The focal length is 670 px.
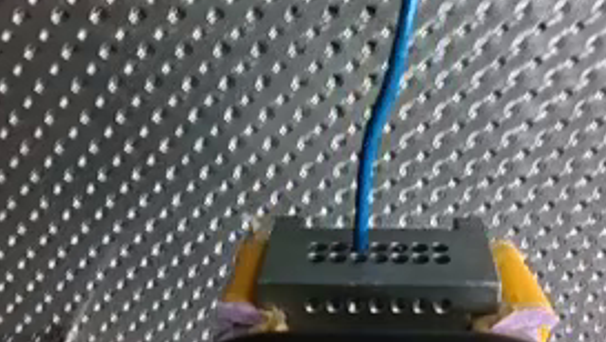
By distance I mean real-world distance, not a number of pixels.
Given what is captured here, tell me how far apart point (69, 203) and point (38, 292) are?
8.5 cm

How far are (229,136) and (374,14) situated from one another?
112 mm

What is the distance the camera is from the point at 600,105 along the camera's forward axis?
365 millimetres

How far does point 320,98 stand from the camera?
0.376 m

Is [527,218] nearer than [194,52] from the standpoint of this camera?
No

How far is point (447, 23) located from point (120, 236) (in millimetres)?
246

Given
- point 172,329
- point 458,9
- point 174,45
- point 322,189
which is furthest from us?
point 172,329

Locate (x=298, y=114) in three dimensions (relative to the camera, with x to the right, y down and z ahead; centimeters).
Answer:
(-0.2, -3.2, 38.3)

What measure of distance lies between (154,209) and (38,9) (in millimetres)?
135

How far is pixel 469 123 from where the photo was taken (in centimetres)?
37.8

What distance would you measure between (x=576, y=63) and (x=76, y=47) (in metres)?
0.269

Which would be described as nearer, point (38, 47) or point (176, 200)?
point (38, 47)

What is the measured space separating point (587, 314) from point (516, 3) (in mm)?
242

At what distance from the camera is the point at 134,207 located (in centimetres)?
42.9

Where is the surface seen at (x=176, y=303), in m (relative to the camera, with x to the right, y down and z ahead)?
(-0.087, 0.091, 0.475)

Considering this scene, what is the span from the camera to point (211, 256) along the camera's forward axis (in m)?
0.448

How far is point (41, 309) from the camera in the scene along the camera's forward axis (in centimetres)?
48.5

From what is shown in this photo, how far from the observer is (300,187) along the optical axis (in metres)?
0.412

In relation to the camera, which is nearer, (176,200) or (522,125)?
(522,125)

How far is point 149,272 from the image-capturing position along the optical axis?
459 millimetres

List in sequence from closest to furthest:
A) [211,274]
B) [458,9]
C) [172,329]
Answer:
[458,9]
[211,274]
[172,329]

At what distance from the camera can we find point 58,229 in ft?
1.453

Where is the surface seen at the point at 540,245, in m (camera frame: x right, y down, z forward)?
(0.155, 0.049, 0.426)
